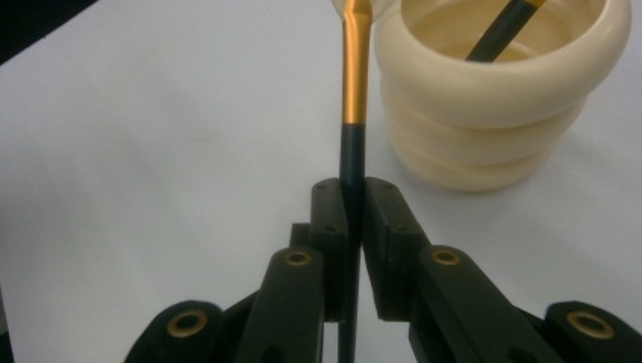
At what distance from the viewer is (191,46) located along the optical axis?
13.42 inches

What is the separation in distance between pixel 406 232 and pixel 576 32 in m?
0.147

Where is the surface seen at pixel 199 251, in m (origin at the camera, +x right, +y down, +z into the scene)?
(-0.087, 0.051, 0.235)

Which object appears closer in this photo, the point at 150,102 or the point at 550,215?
the point at 550,215

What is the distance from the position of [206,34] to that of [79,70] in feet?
0.513

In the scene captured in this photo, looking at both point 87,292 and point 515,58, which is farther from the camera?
point 87,292

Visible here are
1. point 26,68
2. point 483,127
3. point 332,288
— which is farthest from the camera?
point 26,68

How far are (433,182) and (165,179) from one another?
0.209m

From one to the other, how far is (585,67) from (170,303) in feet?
0.849

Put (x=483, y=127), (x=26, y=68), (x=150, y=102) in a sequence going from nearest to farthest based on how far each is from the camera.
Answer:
(x=483, y=127)
(x=150, y=102)
(x=26, y=68)

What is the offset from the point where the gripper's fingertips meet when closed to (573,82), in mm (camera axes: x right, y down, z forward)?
(90, -45, 15)

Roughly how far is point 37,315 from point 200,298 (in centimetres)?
13.5

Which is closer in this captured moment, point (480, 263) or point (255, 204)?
point (480, 263)

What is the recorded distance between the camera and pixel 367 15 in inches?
3.40

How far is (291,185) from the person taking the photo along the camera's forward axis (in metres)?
0.241

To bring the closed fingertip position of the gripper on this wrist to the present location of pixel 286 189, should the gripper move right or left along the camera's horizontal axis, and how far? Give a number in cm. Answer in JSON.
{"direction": "left", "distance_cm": 3.3}

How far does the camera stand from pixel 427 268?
6.4 centimetres

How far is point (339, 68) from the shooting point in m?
0.281

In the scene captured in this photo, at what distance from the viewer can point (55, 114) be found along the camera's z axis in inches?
13.51

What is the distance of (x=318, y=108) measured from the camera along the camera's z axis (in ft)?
0.876

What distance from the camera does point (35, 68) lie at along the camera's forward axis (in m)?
0.389

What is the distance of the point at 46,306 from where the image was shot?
0.245 m

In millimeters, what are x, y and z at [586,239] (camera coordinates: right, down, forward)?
(148, 33, 181)

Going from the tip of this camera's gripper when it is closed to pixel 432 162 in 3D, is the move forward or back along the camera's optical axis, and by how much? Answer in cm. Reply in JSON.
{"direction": "forward", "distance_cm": 8.0}

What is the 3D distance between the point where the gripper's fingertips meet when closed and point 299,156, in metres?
0.143

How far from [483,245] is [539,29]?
0.121 m

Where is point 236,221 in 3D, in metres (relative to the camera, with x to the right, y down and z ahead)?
(-0.060, 0.029, 0.238)
